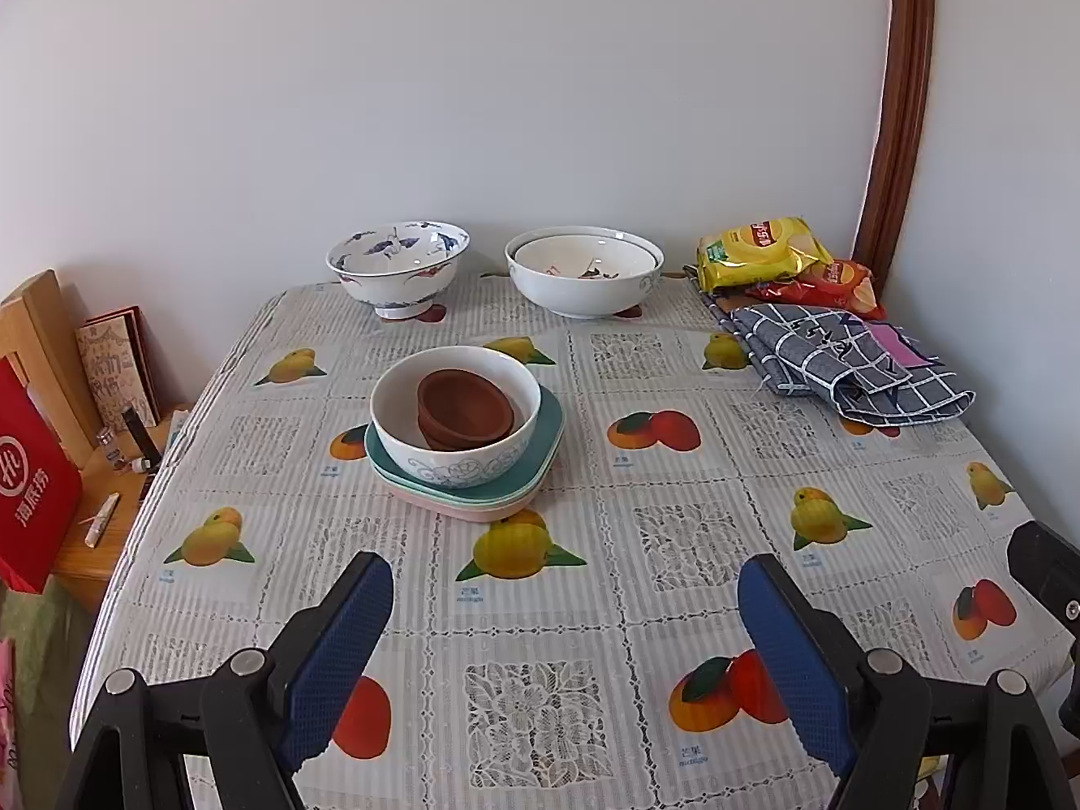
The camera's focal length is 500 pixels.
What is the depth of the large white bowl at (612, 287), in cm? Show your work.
Actual size ≈ 17.5 cm
Edge pixels: (509, 272), (661, 272)
Apparent size = 661 - 509 = 152 px
Distance = focal length * actual size / apparent size = 500 * 17.5 / 152 = 57.6 cm
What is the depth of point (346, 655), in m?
0.087
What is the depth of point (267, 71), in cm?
46.2
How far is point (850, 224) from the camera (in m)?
0.728
